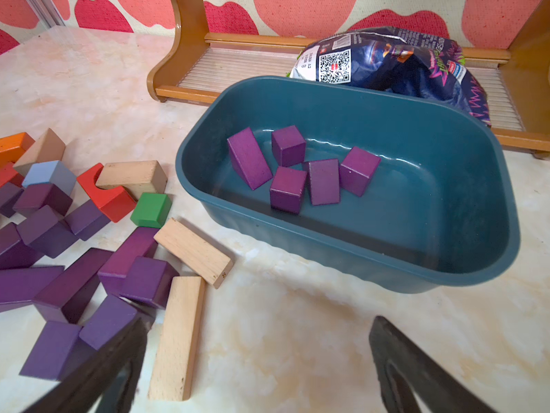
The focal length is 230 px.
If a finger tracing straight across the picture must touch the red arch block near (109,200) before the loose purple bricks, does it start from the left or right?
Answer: right
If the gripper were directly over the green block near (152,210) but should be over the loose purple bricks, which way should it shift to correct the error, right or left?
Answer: left
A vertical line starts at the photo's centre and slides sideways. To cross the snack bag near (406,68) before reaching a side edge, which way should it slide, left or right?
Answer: right
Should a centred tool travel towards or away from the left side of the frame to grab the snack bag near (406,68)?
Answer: away from
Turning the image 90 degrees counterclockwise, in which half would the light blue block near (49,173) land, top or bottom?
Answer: bottom
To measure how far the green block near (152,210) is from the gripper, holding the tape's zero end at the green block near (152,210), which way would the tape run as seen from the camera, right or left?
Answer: right
